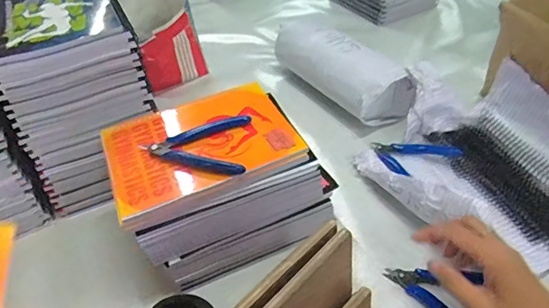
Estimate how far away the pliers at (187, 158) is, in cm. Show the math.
Edge pixels: (140, 147), (251, 118)
Real size across the line of sight ≈ 12.5 cm
Apparent size = √((251 − 140)² + (147 − 118)²) = 115 px
Focal length ≈ 440 px
Depth = focal length × real size ÷ apparent size = 440 × 12.5 ÷ 115 = 47.8 cm
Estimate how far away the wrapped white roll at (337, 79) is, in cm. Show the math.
Edge pixels: (280, 27), (408, 113)
Real size across the line of sight ≈ 25.4 cm
Apparent size = √((408 − 280)² + (113 − 27)²) = 154 px
Depth = focal length × real size ÷ apparent size = 440 × 25.4 ÷ 154 = 72.6 cm
